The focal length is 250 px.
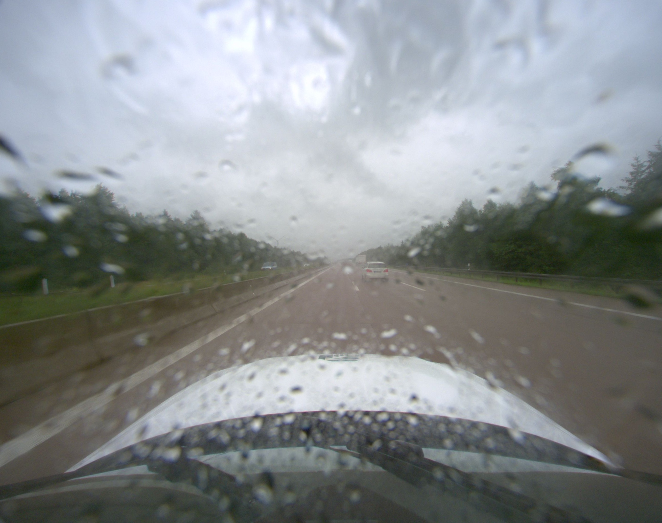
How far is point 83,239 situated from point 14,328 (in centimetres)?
5494

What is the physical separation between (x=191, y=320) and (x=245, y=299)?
11.2 feet

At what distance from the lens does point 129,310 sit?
4.58 meters

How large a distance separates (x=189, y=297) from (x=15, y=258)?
4977 cm

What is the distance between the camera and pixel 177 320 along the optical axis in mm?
5848

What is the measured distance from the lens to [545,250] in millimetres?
32038

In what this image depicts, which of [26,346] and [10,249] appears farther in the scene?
[10,249]

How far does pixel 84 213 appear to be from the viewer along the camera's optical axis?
44.6 meters

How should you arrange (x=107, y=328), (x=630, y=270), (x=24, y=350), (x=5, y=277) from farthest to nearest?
(x=5, y=277)
(x=630, y=270)
(x=107, y=328)
(x=24, y=350)

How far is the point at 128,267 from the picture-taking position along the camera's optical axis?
48207mm

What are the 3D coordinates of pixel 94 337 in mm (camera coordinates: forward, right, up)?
(3930, -3830, -1218)

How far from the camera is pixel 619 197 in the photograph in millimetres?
26364

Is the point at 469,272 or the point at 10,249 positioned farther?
the point at 10,249

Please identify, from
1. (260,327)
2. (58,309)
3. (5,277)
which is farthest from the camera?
(5,277)

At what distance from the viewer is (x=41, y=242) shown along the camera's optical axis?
38701 mm

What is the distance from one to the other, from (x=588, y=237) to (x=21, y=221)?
7357cm

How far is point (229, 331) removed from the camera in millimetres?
5581

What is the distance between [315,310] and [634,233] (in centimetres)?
3288

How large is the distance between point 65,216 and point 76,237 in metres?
6.84

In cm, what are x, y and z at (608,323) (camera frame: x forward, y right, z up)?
(594, 655, -150)

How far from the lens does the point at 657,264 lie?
21086 mm

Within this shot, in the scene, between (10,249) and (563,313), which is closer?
(563,313)

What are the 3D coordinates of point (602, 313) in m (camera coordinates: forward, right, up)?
(7.20, 7.75, -1.53)
